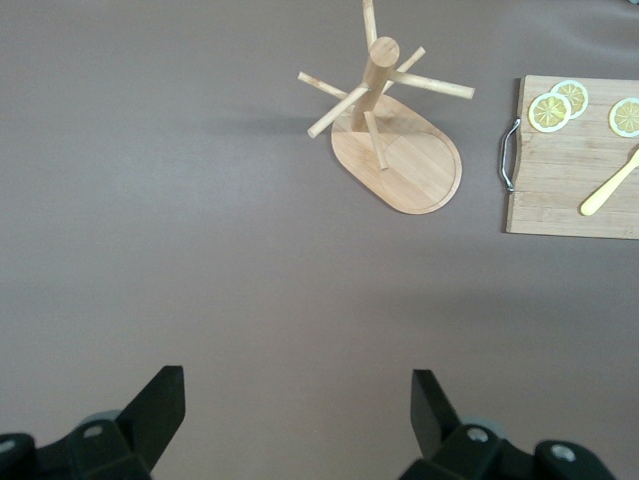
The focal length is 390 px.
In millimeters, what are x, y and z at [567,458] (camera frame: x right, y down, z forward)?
(60, 52, 93)

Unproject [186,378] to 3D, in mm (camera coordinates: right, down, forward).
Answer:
(-230, 226, 650)

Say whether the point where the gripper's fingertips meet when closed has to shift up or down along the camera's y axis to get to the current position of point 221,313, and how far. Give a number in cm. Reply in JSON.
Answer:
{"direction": "down", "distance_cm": 5.1}

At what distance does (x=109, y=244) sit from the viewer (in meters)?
0.63

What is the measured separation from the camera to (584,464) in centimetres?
9.2

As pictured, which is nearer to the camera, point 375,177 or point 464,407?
point 375,177

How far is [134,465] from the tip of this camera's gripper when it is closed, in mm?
87

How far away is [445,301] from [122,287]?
53.1 cm

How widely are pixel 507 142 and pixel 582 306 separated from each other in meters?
0.29

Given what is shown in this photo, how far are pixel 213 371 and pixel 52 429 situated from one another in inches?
11.88

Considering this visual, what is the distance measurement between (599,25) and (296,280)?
60.4cm

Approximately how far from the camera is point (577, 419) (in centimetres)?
64.6

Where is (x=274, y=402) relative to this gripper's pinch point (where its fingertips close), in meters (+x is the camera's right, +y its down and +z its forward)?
(-0.072, 0.204, 0.487)

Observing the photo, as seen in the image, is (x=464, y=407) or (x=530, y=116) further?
(x=464, y=407)

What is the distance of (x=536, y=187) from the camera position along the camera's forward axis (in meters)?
0.59

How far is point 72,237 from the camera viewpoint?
0.63 meters

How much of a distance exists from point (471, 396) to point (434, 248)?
25.9cm

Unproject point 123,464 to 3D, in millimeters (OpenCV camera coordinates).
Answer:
(-44, 49, 85)

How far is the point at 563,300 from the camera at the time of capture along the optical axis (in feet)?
2.05

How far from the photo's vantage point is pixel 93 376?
2.137ft

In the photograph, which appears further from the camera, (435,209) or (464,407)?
(464,407)

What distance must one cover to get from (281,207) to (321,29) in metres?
0.28

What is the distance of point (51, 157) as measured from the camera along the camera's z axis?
2.016 ft

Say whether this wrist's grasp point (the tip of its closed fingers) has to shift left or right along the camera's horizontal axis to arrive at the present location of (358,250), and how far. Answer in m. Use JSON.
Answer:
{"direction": "right", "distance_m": 0.069}

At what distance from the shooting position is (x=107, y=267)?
0.63m
